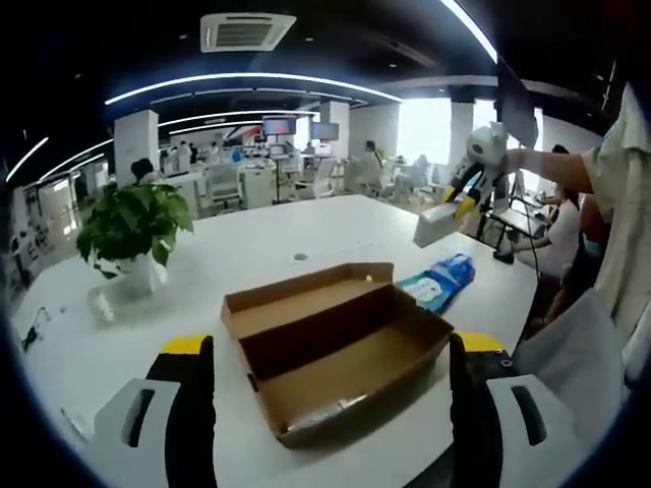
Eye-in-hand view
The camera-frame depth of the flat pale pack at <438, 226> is 34 centimetres.
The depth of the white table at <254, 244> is 72 centimetres.
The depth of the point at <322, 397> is 26 centimetres.
